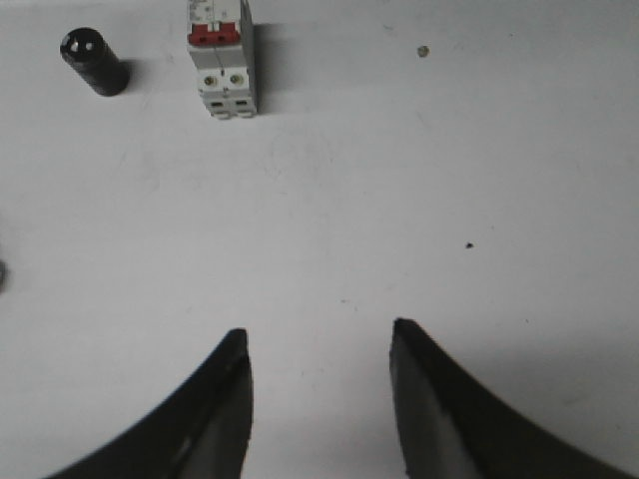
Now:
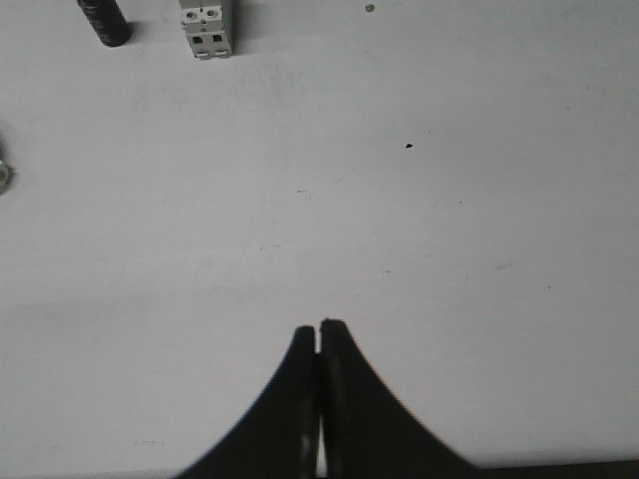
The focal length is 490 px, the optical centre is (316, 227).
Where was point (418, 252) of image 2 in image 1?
hidden
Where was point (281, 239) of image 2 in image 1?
[326, 364]
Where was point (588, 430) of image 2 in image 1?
out of view
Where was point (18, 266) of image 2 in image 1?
[27, 395]
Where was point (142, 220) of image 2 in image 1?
[165, 336]
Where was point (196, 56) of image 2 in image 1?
[213, 115]
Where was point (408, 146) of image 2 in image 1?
[469, 245]
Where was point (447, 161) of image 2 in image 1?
[512, 267]
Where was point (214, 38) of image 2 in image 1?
[237, 102]
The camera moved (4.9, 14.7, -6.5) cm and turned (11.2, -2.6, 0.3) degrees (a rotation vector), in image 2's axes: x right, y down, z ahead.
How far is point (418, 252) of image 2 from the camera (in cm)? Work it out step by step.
Same point in image 1: hidden, so can't triangulate
Estimated depth ≈ 36.3 cm
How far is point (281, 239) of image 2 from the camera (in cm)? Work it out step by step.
Same point in image 1: (326, 364)
Lens distortion: small
With the camera's turn undone = (326, 364) rotated by (-11.2, 2.6, -0.3) degrees = (351, 475)
Shift in y = 475 − 239 = 236 px
Pixels from centre = 475 − 227 = 248 px
Depth = (focal length × move down − pixels from centre × move ahead) ÷ shift = (490 × 14.7 − 248 × (-6.5)) ÷ 236 = (7203 − (-1612)) ÷ 236 = 8815 ÷ 236 = 37.4 cm
